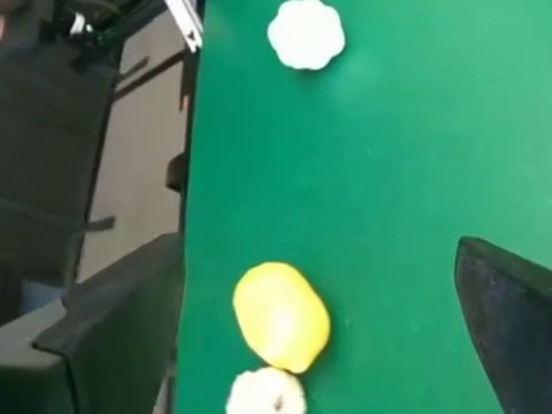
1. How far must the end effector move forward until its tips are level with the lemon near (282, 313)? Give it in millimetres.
153 millimeters
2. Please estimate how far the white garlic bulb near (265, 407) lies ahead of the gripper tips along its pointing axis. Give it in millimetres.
127 millimeters
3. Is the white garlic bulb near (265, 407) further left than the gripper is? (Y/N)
Y
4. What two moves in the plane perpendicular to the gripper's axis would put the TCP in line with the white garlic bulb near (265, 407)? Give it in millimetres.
18 millimeters left and 175 millimeters down
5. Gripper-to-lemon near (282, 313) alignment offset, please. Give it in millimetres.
8 millimeters left and 128 millimeters down
